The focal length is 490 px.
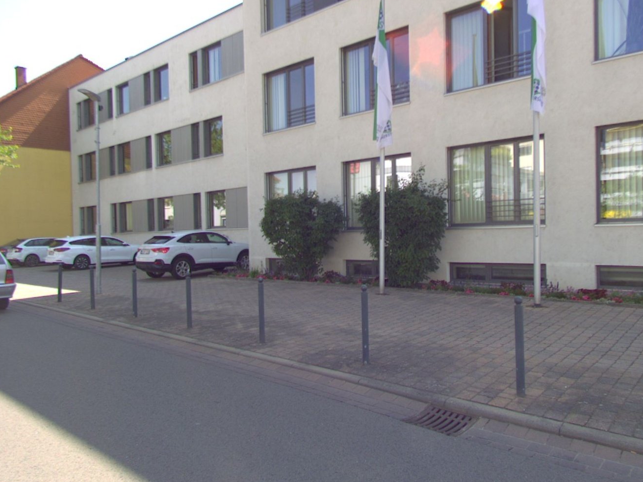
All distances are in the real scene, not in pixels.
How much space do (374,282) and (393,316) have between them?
155 inches

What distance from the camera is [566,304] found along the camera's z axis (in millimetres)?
8655

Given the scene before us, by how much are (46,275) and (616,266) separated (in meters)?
20.4

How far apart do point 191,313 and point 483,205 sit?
7.32 m

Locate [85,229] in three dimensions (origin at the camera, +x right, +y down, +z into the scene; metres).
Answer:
(-15.03, -0.72, 31.59)

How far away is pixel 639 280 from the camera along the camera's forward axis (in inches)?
392

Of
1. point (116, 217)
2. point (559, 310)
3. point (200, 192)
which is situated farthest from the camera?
point (116, 217)

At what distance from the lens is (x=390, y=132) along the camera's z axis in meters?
10.5

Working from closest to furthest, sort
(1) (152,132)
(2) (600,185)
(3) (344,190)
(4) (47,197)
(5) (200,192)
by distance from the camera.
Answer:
(2) (600,185) < (3) (344,190) < (5) (200,192) < (1) (152,132) < (4) (47,197)

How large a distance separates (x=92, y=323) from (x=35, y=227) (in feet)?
85.6

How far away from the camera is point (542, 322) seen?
23.9ft

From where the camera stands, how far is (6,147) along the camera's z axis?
30.0 m

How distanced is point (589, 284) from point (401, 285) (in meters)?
4.03

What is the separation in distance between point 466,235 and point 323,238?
12.2ft

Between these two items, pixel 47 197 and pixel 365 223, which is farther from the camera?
pixel 47 197

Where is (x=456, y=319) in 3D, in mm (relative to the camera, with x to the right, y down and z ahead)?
(2206, 1238, 7896)

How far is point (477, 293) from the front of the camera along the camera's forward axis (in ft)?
32.8

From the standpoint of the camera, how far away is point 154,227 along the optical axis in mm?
26784

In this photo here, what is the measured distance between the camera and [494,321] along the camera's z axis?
7.54 m

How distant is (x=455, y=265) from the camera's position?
1234 centimetres

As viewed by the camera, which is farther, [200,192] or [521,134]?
[200,192]

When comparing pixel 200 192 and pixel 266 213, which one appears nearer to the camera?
pixel 266 213

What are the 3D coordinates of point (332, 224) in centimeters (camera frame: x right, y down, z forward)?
(30, -42, 1292)
